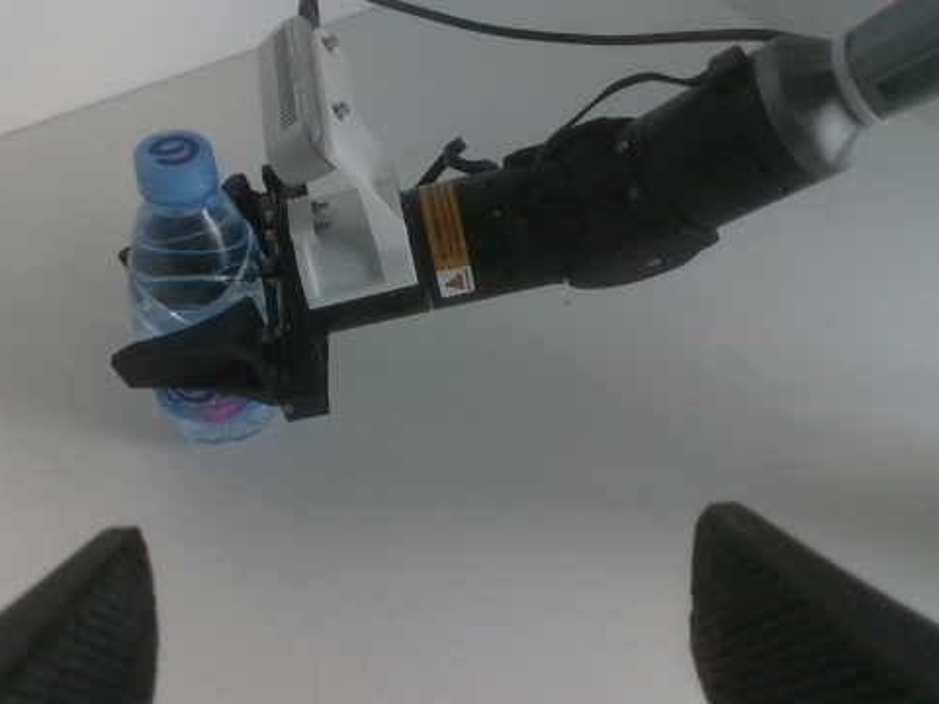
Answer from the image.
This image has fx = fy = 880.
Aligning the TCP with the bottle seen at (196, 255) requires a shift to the left.
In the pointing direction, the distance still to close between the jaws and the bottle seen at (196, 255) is 27.3 cm.
